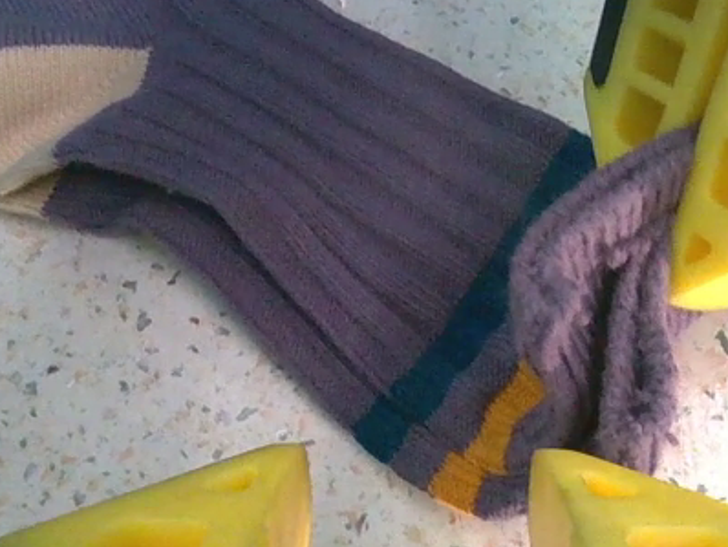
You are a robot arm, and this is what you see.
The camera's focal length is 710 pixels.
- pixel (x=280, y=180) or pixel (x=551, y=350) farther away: Pixel (x=280, y=180)
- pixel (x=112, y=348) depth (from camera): 163 mm
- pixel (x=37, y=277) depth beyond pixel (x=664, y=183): 59 mm
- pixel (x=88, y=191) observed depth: 176 mm
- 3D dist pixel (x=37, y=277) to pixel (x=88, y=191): 23 mm
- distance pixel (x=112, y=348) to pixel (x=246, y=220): 41 mm
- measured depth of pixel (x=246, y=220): 170 mm
